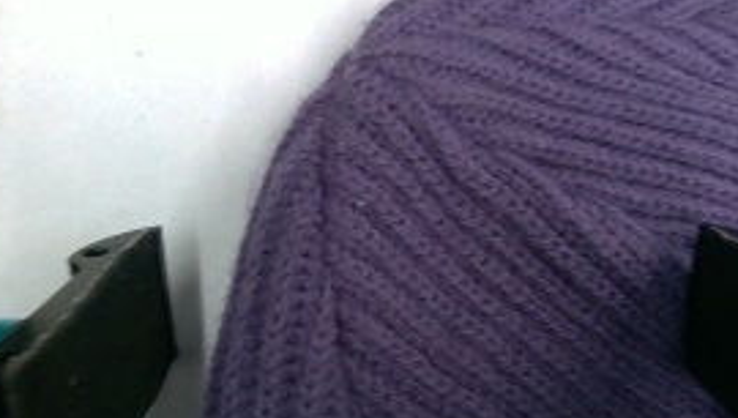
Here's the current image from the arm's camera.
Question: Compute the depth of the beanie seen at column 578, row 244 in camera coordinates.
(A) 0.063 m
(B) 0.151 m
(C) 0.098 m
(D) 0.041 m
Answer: (C)

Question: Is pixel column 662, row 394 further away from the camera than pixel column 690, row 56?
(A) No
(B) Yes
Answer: (A)

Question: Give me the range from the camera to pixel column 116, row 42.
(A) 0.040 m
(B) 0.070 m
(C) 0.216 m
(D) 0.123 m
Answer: (D)

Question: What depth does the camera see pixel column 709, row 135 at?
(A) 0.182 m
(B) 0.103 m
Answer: (B)

